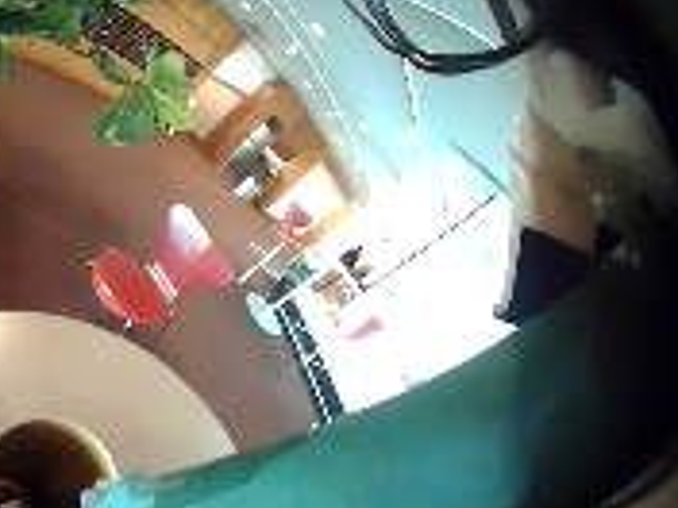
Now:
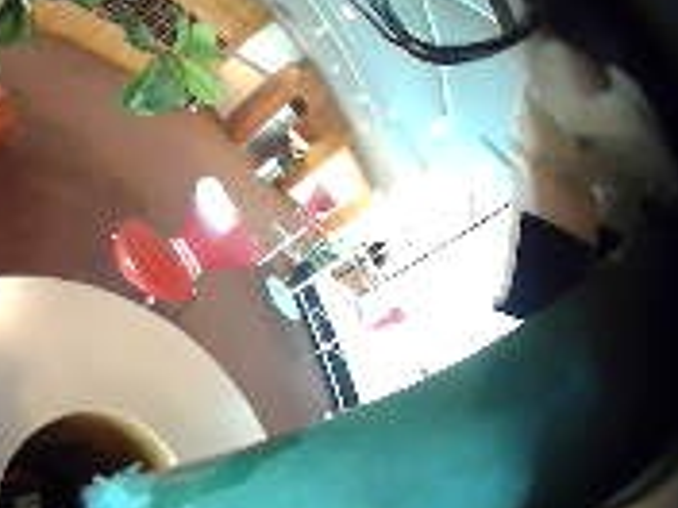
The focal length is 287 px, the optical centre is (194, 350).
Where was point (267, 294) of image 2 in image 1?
[248, 312]
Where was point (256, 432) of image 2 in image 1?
[227, 449]
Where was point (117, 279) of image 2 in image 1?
[94, 305]
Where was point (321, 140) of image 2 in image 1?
[297, 157]
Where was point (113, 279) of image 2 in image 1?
[90, 306]
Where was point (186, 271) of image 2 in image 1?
[163, 294]
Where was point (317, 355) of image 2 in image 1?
[300, 367]
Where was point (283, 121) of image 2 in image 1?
[259, 140]
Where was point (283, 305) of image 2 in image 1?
[263, 322]
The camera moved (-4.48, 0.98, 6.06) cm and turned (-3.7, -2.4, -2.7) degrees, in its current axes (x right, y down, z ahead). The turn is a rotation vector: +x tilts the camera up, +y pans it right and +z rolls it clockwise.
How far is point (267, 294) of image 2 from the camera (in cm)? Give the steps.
Match in image 1: (248, 312)
Lens distortion: small
With the camera's turn undone = (248, 312) rotated by (3.7, 2.4, 2.7) degrees = (263, 295)
Disparity in x = 263 - 267 = -4 px, too small to triangulate
Depth ≈ 301.8 cm
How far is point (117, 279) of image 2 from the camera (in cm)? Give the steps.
Match in image 1: (94, 305)
Lens distortion: small
With the camera's turn undone = (94, 305) rotated by (3.7, 2.4, 2.7) degrees = (109, 282)
Disparity in x = 109 - 117 = -8 px, too small to triangulate
Depth ≈ 161.0 cm
